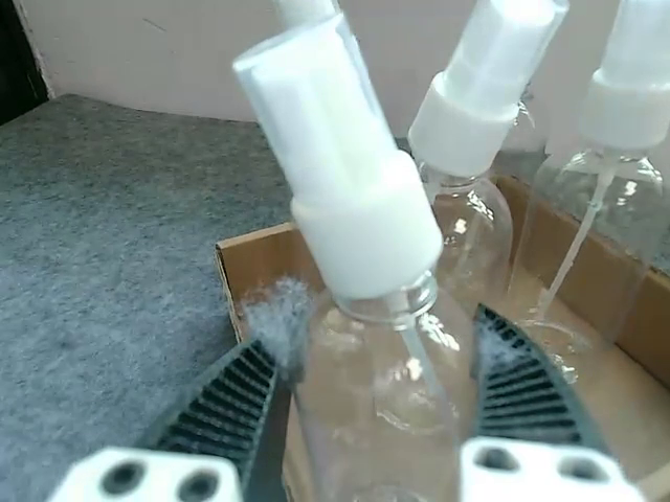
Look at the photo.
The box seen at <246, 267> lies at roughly two hundred thirteen millimetres from the camera.
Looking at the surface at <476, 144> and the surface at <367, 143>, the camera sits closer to the surface at <367, 143>.
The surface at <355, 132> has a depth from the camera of eighty-one millimetres.
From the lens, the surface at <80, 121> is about four hundred twenty millimetres away.
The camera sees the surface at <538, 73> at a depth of three hundred sixteen millimetres.
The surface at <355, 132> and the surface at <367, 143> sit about three millimetres from each other.
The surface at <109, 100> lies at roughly four hundred fifty millimetres from the camera.
